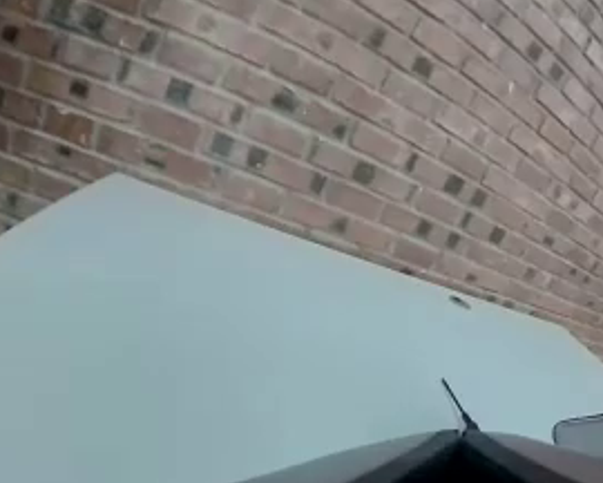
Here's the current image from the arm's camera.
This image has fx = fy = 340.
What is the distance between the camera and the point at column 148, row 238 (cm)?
The z-distance from the camera to the point at column 148, row 238 is 51.0 centimetres.
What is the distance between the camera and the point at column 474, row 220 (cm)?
The z-distance from the camera to the point at column 474, row 220 is 72.8 centimetres.
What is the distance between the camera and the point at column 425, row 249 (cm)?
The z-distance from the camera to the point at column 425, row 249 is 75.3 centimetres.
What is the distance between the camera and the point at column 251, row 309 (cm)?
The z-distance from the camera to the point at column 251, row 309 is 44.3 centimetres.
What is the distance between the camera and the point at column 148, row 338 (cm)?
The z-distance from the camera to the point at column 148, row 338 is 33.8 centimetres.
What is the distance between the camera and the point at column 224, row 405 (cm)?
The z-distance from the camera to the point at column 224, row 405 is 29.3 centimetres.
